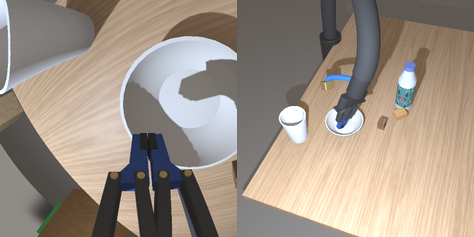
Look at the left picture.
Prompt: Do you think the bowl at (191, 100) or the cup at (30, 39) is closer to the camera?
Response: cup

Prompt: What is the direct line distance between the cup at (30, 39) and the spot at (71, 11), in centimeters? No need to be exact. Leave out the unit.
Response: 6

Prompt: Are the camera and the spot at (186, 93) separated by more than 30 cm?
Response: No

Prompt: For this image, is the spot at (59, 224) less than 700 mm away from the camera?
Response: No

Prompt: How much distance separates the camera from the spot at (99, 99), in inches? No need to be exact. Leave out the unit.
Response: 7

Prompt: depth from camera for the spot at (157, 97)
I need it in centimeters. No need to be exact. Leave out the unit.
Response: 14

